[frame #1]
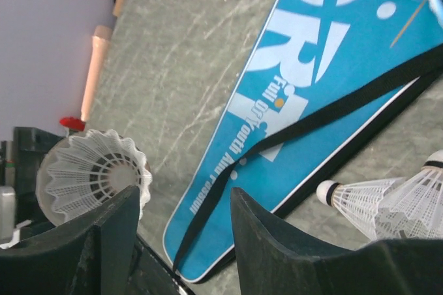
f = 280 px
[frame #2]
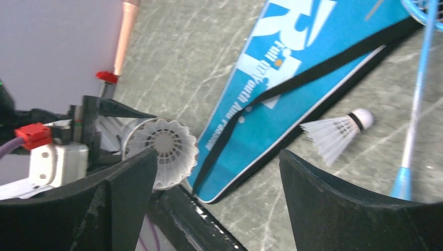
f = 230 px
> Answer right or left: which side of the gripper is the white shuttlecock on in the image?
Right.
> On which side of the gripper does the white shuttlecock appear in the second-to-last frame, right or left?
Left.
